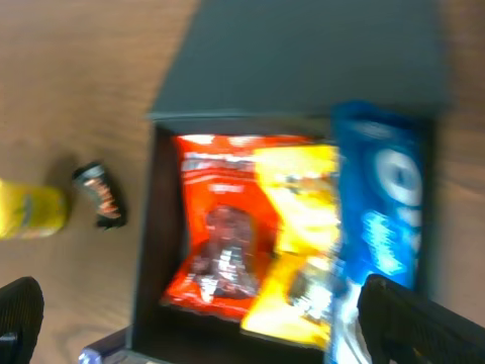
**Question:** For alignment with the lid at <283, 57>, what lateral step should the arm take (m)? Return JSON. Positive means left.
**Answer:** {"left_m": -0.065}

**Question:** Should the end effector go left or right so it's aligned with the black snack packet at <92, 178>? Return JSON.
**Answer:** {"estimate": "left"}

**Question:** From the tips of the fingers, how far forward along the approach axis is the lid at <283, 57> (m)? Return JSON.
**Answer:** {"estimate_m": 0.198}

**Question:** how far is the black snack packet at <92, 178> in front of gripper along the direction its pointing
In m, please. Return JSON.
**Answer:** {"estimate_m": 0.251}

